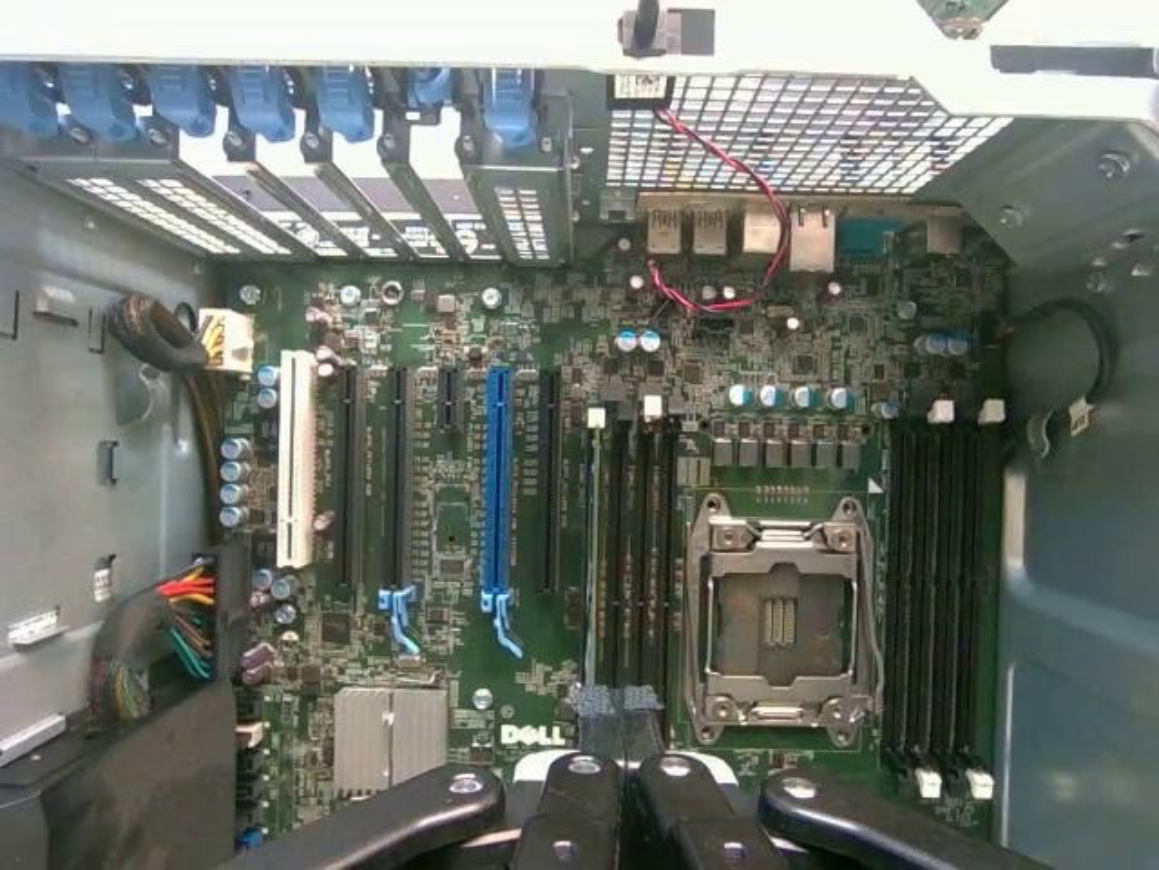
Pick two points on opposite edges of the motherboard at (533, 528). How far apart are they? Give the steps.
Physical size ≈ 30.9 cm
Endpoints: (230, 530), (976, 526)
Size in the image = √((976 − 230)² + (530 − 526)²) = 746 px
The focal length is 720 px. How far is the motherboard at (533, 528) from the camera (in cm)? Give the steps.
Distance = focal length × physical size ÷ size in the image = 720 × 30.9 ÷ 746 = 29.8 cm
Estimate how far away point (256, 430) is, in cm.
29.6
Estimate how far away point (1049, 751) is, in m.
0.264
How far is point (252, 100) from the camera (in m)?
0.174
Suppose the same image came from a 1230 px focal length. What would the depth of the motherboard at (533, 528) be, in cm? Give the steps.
Distance = focal length × physical size ÷ size in the image = 1230 × 30.9 ÷ 746 = 50.9 cm
